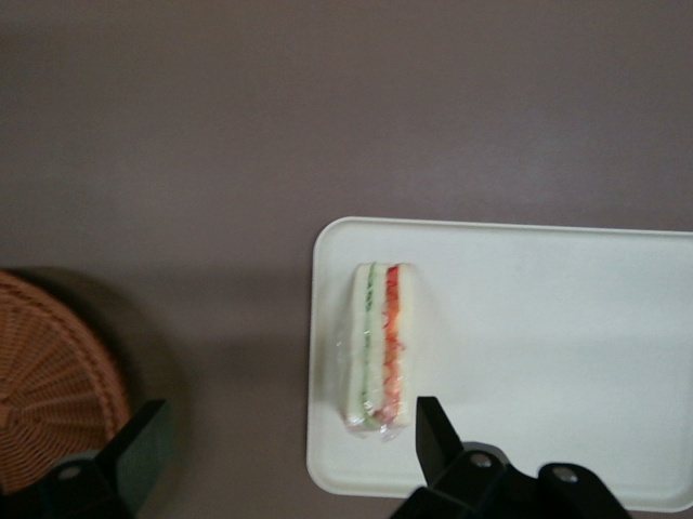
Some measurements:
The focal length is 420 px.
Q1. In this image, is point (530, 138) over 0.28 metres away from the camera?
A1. yes

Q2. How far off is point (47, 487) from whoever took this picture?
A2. about 0.094 metres

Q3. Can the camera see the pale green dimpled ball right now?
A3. no

